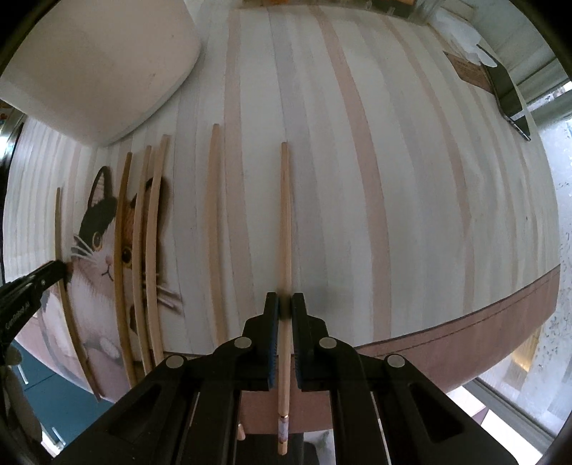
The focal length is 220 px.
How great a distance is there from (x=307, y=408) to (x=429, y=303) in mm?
114

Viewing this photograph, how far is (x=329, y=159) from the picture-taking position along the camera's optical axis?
12.8cm

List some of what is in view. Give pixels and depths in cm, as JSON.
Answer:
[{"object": "decorated-end chopstick", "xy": [285, 215], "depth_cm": 12.8}]

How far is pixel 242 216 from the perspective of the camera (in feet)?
0.424

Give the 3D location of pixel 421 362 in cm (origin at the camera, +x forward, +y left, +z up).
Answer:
(12.5, -10.4, -9.0)

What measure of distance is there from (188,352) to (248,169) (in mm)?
129

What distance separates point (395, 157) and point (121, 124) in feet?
0.659

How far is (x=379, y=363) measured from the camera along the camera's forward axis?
0.062 m

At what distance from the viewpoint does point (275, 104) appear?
0.424ft

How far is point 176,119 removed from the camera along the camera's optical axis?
0.132 meters

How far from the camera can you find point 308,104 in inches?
5.05

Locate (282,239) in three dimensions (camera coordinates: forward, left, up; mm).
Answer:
(128, 1, 2)

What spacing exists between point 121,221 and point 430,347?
0.249 meters

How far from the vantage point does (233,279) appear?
0.129 metres

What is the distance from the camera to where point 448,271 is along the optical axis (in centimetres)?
12.4
